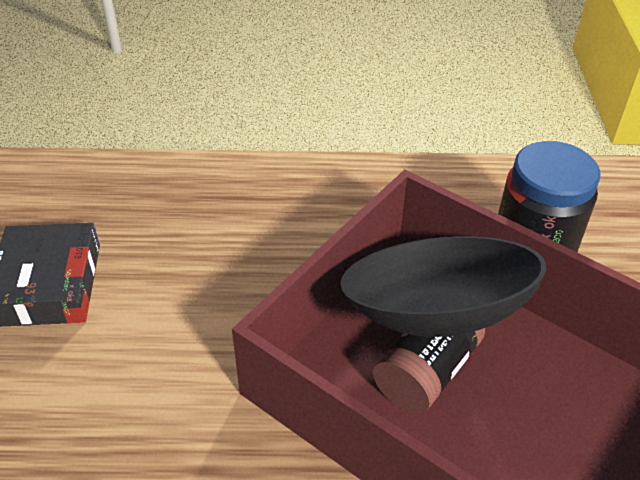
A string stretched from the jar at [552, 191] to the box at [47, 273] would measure 379 millimeters.
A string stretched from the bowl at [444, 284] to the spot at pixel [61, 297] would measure 282 millimeters.
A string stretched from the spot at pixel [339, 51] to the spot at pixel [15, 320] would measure 1642 millimeters.
